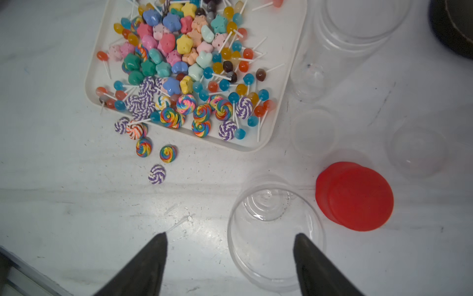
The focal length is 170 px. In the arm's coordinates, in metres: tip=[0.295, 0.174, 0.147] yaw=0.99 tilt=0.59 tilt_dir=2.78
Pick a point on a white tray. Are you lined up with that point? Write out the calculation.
White tray: at (271, 22)
Where the gripper would land: (244, 199)
Offset right in the image ≈ 0.038 m
Offset up in the image ≈ 0.230 m
Image right, in the arm's axes = (cos(yaw), sin(yaw)) = (cos(0.99), sin(0.99)) = (0.549, 0.836)
Image up, in the arm's axes = (-sin(yaw), cos(yaw)) = (-0.836, 0.549)
Move = offset right · image right + offset up · image up = 0.038 · (0.549, 0.836) + 0.230 · (-0.836, 0.549) = (-0.171, 0.158) m
Goal = tip + move = (0.295, 0.174) + (-0.171, 0.158) = (0.124, 0.332) m
Distance to move = √((-0.171)² + 0.158²) = 0.233 m
Lined up (within 0.02 m)? 0.233 ≥ 0.02, so no
